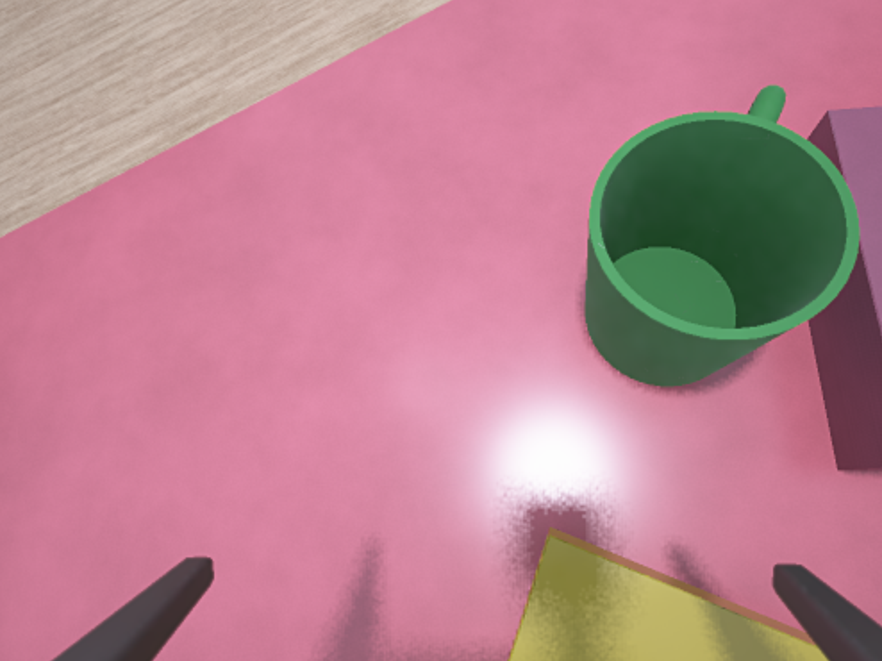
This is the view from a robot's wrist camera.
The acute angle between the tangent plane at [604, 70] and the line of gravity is 90 deg.
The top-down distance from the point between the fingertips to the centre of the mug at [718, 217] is 11.4cm.
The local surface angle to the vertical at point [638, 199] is 2 deg.
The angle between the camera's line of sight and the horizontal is 70 deg.
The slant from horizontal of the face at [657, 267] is 0 deg.
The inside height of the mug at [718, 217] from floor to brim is 8.9cm.
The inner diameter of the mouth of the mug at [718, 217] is 7.1cm.
